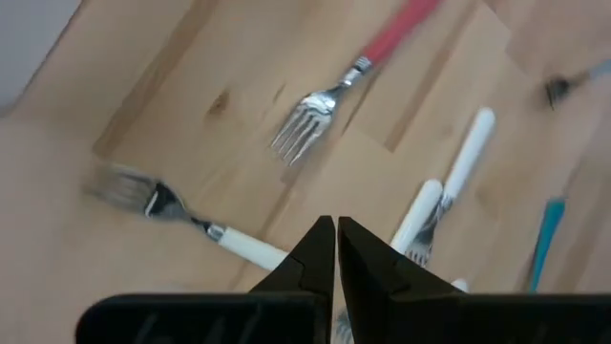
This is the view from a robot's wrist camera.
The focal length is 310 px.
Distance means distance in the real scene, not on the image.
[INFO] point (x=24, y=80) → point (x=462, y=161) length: 0.30 meters
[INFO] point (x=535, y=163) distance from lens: 0.29 meters
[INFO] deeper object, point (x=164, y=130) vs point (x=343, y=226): Point (x=164, y=130)
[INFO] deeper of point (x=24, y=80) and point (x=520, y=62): Point (x=520, y=62)
